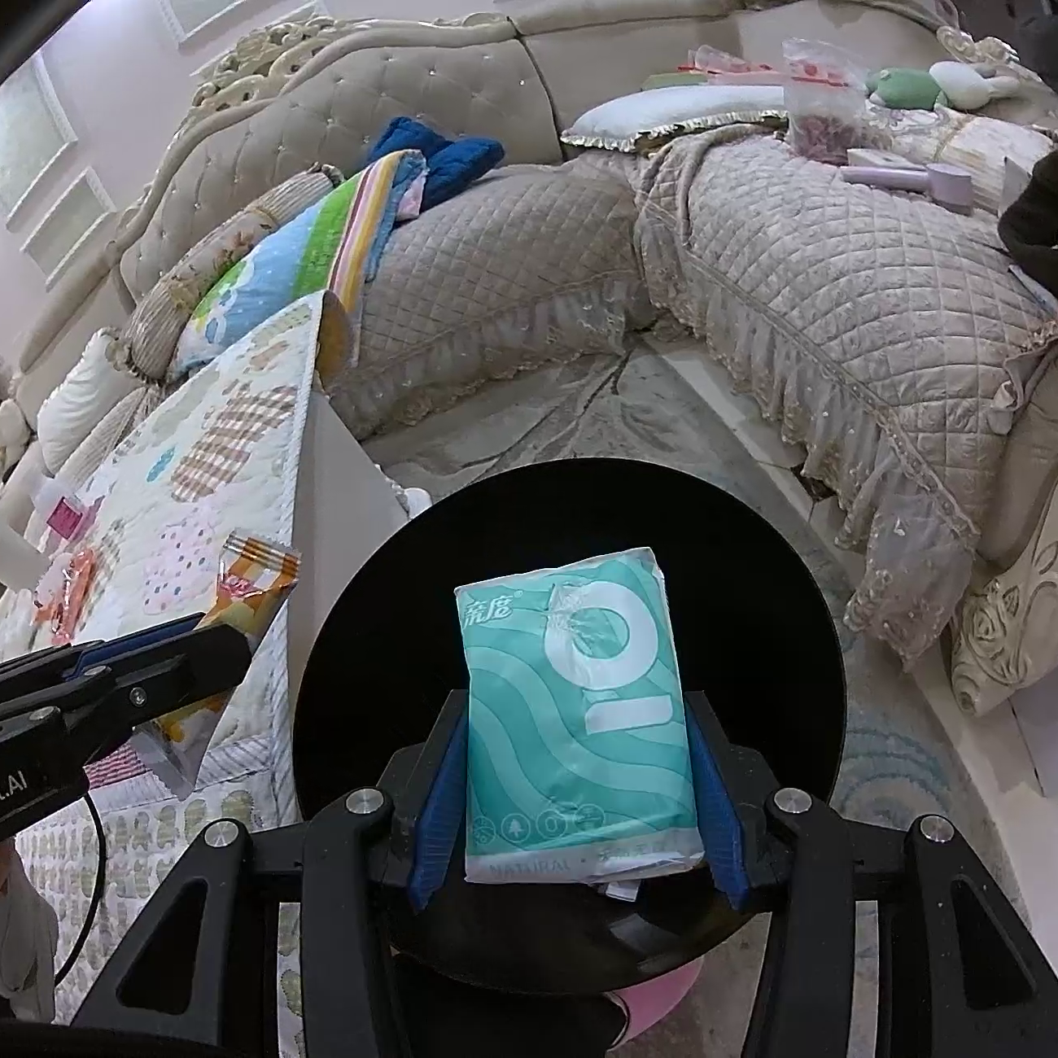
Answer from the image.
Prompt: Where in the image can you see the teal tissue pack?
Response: column 578, row 717

